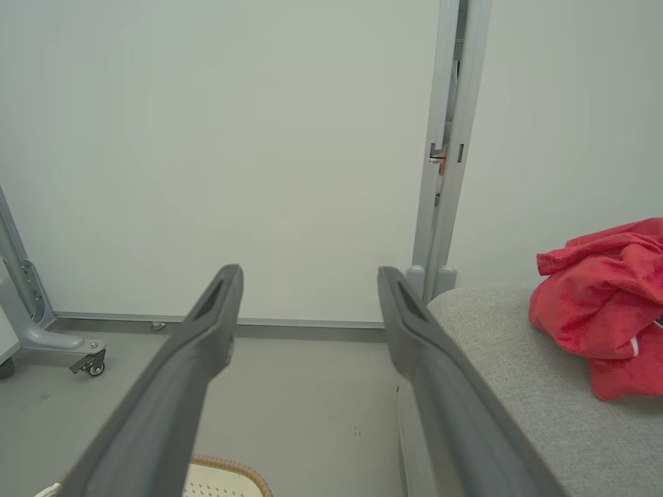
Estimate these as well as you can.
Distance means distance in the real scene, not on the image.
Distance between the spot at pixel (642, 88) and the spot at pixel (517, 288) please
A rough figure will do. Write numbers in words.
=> four hundred seventy-one millimetres
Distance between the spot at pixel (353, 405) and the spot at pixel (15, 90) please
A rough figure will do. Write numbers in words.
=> nine hundred forty-nine millimetres
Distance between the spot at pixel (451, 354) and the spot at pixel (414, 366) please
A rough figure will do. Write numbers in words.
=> nine millimetres
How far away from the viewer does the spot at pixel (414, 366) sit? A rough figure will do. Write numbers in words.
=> eighty-three millimetres
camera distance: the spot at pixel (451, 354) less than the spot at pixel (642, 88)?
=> yes
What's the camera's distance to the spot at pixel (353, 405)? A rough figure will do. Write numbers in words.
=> seven hundred three millimetres
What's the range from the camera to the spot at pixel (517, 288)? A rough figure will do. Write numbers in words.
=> four hundred seventy-three millimetres
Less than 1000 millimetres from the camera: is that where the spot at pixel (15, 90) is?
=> yes
